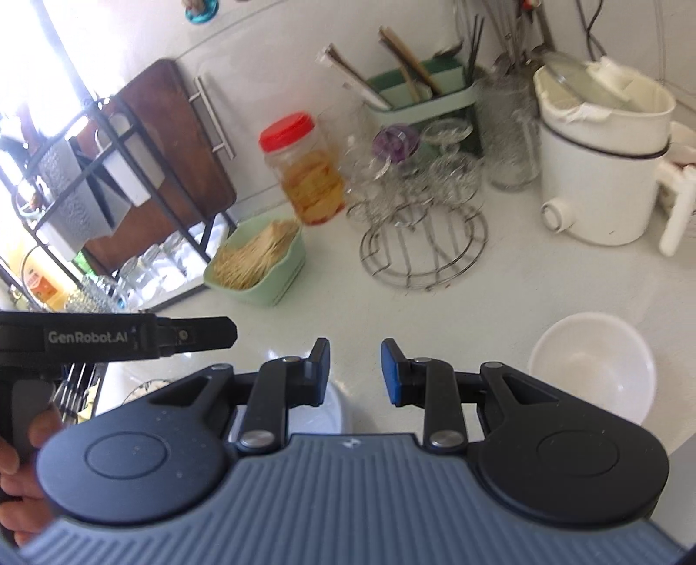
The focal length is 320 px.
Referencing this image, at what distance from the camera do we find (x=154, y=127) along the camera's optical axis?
16.76 inches

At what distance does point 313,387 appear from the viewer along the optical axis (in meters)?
0.093

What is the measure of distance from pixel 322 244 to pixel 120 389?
17.67 inches

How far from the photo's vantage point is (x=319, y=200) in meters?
0.509

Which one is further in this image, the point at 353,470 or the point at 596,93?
the point at 596,93

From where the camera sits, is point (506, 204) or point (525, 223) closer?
point (525, 223)

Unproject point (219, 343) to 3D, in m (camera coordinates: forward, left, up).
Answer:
(0.167, 0.075, -0.043)

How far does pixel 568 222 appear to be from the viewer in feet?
1.012

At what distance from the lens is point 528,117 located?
31.8 centimetres

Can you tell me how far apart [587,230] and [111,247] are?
790 millimetres

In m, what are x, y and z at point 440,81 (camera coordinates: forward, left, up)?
(0.421, -0.134, 0.284)

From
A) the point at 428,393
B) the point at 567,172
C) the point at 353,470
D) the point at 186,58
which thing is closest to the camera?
the point at 353,470

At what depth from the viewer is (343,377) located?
0.324 m

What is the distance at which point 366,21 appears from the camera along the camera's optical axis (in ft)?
1.303

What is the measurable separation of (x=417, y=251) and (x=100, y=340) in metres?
0.364

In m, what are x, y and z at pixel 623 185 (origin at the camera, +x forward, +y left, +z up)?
(0.232, -0.274, 0.083)

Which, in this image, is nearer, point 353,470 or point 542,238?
point 353,470

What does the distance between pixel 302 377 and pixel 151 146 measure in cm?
48.1

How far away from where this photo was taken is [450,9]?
38.5cm

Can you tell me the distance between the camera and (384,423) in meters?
0.275

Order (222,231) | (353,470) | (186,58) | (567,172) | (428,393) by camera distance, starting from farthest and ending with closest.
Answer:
(222,231) → (186,58) → (567,172) → (428,393) → (353,470)

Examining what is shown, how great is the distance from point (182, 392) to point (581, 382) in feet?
0.978

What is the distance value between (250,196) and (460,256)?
1.364 feet
